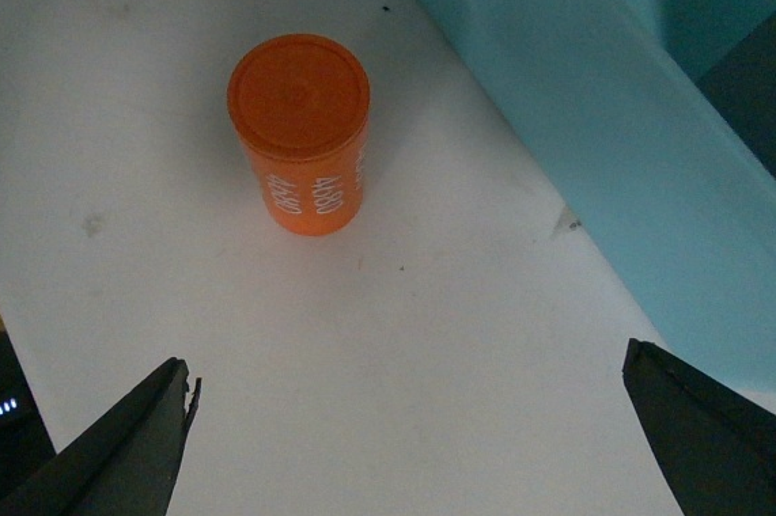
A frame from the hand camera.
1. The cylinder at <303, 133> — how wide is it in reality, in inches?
Roughly 1.5 in.
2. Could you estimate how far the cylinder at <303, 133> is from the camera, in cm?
Roughly 16.4 cm.
